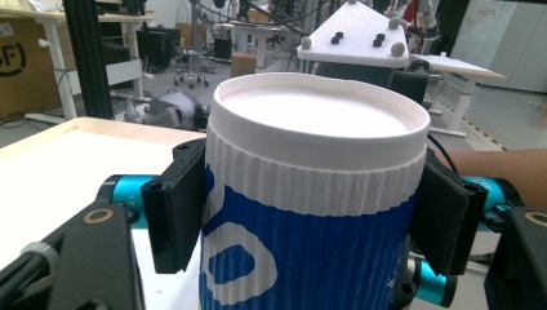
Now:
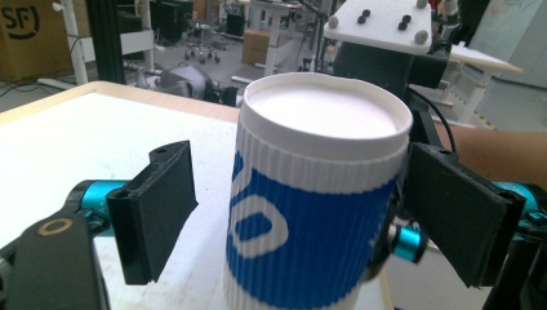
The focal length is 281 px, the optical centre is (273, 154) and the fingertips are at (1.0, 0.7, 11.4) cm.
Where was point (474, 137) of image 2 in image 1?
[477, 160]
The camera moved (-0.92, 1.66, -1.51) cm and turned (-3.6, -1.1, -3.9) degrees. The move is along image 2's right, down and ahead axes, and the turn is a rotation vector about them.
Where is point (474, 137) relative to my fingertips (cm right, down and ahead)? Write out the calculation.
In image 1: (477, 160)
Lens distortion: small
Corrected for the turn = (477, 160) rotated by (3.6, 1.1, 3.9) degrees = (485, 157)
Disparity in y = 157 - 137 = 20 px
Pixels from centre = 157 - 154 = 3 px
Depth = (focal length * move down - pixels from centre * move ahead) / disparity = (281 * 1.66 - 3 * (-1.51)) / 20 = (466.46 - (-4.53)) / 20 = 470.99 / 20 = 23.5 cm
Right of the camera = (x - centre x) * depth / focal length = (474 - 273) * 23.5 / 281 = 16.8 cm
Down from the camera = (y - centre y) * depth / focal length = (137 - 154) * 23.5 / 281 = -1.4 cm
Offset = (right, down, depth) - fingertips = (16.8, -1.4, 23.5) - (1.0, 0.7, 11.4) = (15.8, -2.1, 12.1) cm
Would the fingertips close on that exact spot? no
